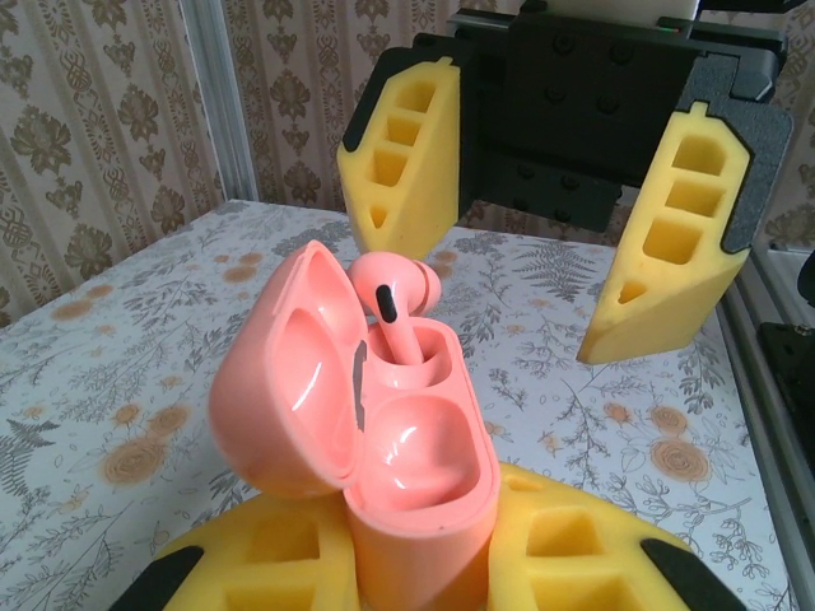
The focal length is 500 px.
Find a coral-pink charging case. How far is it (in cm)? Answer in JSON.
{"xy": [391, 435], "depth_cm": 7.7}
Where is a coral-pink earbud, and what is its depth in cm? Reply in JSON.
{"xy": [397, 287], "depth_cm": 10.6}
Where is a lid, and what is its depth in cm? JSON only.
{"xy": [287, 416], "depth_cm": 5.3}
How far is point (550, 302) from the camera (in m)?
0.536
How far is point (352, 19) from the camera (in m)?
0.657
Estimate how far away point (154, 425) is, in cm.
39.6
